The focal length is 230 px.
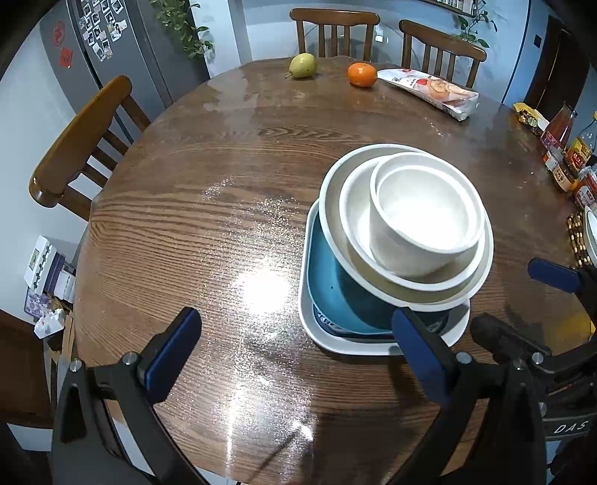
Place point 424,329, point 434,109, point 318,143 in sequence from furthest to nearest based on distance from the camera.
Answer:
point 434,109
point 318,143
point 424,329

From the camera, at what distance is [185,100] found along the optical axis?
1.363 ft

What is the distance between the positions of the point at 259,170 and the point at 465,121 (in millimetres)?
426

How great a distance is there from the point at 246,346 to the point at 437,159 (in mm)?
220

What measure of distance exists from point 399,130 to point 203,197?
302 mm

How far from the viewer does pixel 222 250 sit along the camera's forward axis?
0.725 feet

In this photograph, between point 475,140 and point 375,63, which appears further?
point 375,63

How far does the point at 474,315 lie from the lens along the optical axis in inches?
6.74

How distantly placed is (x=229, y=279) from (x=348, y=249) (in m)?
0.121

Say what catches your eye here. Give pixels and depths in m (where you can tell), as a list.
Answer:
- blue patterned square plate [328,283]: 0.185 m
- snack bag [429,91]: 0.318 m
- wide white round dish [330,194]: 0.156 m
- shallower white bowl [354,208]: 0.157 m
- fridge [112,48]
- white square plate [312,325]: 0.158 m

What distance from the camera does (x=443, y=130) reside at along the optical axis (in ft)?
1.009

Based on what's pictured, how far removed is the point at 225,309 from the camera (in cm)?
19.3

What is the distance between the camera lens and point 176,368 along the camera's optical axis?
0.076m

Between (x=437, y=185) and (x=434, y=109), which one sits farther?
(x=434, y=109)

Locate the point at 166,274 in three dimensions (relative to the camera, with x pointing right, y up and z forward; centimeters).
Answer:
(-14.1, -3.2, 21.2)

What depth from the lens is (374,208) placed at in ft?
0.437

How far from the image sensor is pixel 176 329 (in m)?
0.083

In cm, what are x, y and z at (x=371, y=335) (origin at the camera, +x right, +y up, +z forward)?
(5.2, -6.8, 15.3)
